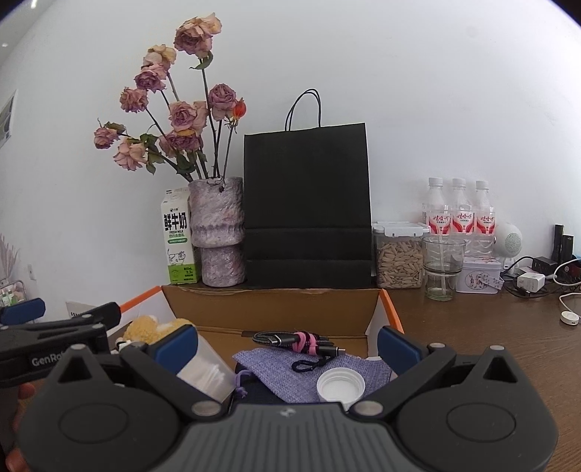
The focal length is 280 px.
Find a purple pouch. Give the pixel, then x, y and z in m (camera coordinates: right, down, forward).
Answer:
[288, 365], at (-0.002, 0.122, 0.242)

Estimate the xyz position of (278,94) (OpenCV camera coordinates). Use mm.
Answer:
(-28, -350, 619)

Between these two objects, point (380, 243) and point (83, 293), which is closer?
point (380, 243)

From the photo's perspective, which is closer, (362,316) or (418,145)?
(362,316)

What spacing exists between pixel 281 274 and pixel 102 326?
17.40 inches

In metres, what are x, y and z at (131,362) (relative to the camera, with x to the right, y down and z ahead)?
(-0.049, 0.037, 0.067)

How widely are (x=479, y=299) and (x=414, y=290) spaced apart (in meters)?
0.14

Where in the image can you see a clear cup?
[206,369]

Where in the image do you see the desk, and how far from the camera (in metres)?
(474,328), 0.329 metres

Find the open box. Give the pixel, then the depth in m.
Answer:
(273, 309), 0.364 m

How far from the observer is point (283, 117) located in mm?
625

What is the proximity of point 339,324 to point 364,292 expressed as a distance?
0.06 metres

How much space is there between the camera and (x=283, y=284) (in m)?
0.57

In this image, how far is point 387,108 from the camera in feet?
1.88

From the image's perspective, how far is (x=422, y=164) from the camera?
575mm

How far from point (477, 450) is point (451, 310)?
0.45 meters

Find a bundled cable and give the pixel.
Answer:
(296,339)

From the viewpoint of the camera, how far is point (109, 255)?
81.5 centimetres

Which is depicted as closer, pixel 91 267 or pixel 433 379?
pixel 433 379

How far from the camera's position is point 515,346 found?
25.9 centimetres

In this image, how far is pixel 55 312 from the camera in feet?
3.23

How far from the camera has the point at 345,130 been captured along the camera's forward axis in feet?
1.63

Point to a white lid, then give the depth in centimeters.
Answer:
(340, 386), 20.1 centimeters
